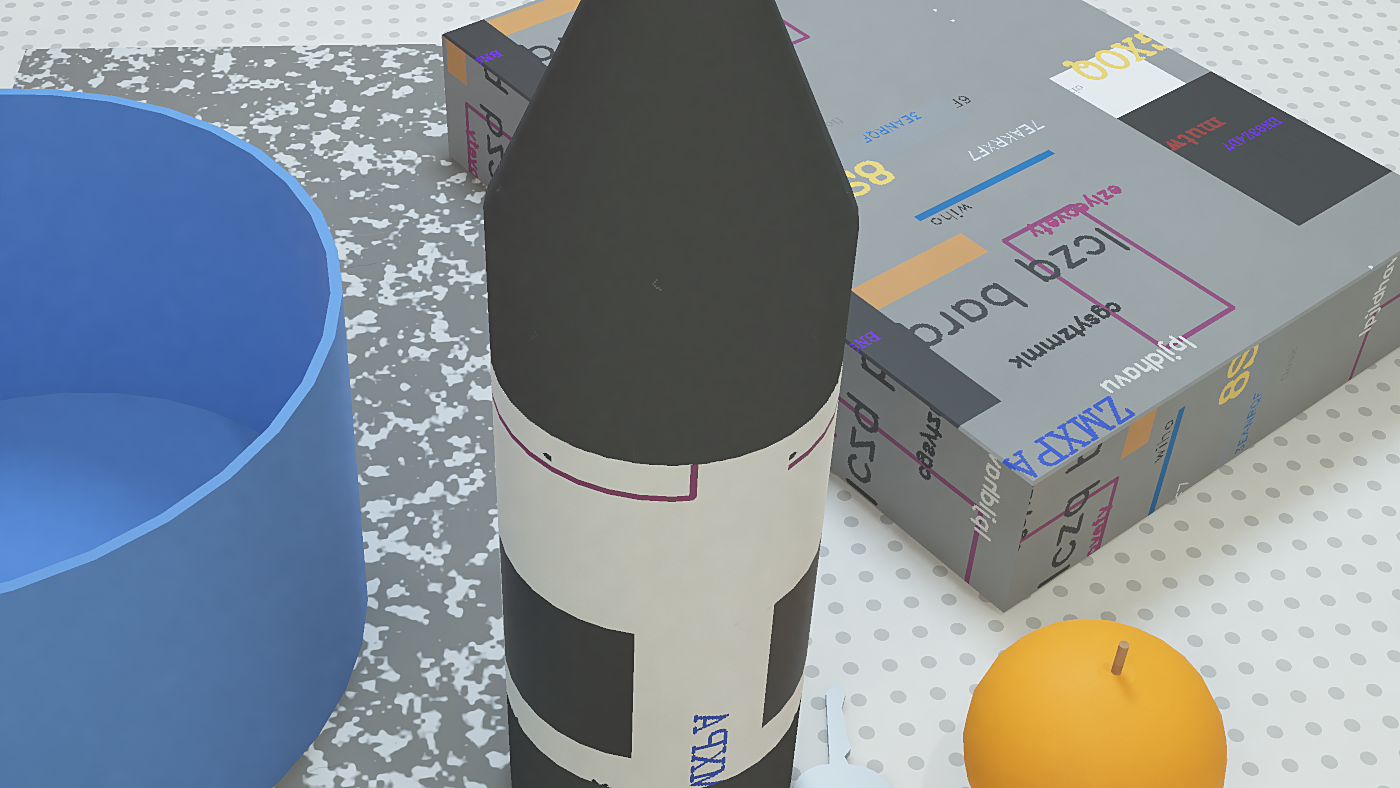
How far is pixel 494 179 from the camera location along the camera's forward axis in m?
0.364

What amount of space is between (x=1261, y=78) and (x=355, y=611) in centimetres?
46.6

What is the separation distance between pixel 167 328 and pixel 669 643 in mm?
241

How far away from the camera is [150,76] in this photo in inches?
28.86

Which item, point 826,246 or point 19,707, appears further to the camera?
point 19,707

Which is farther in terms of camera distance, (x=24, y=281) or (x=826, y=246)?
(x=24, y=281)

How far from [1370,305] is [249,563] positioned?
0.373 meters

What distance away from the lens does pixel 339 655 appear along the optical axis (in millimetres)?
495

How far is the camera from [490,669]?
514mm

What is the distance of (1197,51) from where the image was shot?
0.782 m

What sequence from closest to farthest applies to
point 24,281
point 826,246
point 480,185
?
point 826,246 < point 24,281 < point 480,185

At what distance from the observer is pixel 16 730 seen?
0.407 metres

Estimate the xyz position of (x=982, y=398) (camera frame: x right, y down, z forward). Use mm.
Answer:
(82, 1, 526)

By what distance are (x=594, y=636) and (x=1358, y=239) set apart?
32.1 cm

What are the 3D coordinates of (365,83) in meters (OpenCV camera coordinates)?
(-0.135, -0.126, 0.736)

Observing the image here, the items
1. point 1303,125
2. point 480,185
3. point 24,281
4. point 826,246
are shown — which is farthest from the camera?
point 480,185

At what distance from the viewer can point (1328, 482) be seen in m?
0.586

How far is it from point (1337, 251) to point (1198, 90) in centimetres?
9.7

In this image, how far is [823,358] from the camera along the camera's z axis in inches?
14.46

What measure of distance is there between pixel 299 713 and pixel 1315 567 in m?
0.306

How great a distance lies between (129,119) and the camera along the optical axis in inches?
20.31

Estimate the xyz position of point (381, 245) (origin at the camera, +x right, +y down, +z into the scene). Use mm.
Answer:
(-115, -54, 657)
